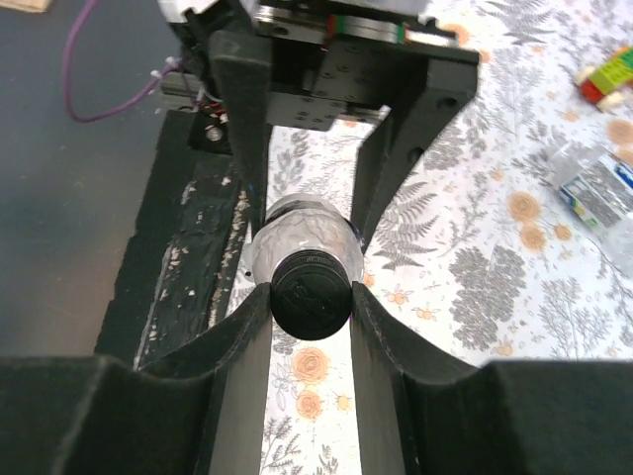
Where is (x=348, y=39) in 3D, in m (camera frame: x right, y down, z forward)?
(0.012, -0.074, 0.142)

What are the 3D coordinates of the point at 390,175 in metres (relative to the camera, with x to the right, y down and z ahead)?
(0.036, -0.033, 0.192)

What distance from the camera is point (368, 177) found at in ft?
0.691

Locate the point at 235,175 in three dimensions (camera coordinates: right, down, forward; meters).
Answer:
(-0.107, -0.088, 0.514)

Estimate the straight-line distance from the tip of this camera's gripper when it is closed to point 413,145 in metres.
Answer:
0.084

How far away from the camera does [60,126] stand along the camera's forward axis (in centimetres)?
53.7

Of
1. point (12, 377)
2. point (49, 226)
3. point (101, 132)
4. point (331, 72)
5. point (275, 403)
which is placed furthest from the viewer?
point (101, 132)

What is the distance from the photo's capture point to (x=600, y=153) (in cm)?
42.8

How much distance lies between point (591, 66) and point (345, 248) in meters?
0.565

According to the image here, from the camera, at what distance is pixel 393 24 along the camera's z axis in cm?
14.5

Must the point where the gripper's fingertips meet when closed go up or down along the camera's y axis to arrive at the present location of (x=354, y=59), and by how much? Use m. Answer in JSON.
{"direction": "up", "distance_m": 0.092}

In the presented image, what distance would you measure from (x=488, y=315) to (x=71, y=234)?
521 mm

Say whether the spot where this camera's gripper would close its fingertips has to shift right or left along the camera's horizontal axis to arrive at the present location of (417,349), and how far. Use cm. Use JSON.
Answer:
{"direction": "right", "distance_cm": 2.3}

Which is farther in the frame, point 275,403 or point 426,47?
point 275,403

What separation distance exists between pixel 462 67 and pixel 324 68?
0.055 metres

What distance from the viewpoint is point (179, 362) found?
7.4 cm

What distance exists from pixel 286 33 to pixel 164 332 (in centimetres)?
39.5

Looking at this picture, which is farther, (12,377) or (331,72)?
(331,72)

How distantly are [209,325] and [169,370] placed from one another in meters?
0.417

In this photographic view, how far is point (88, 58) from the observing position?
0.569 m

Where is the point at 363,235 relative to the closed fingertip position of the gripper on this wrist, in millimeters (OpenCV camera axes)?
(27, -23, 66)

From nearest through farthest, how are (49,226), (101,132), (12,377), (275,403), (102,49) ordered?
1. (12,377)
2. (275,403)
3. (49,226)
4. (101,132)
5. (102,49)

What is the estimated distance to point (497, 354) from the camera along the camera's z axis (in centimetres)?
43.6

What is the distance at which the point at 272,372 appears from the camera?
436 millimetres

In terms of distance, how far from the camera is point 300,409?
42.4 centimetres

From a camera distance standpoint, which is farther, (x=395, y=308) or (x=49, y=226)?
(x=49, y=226)
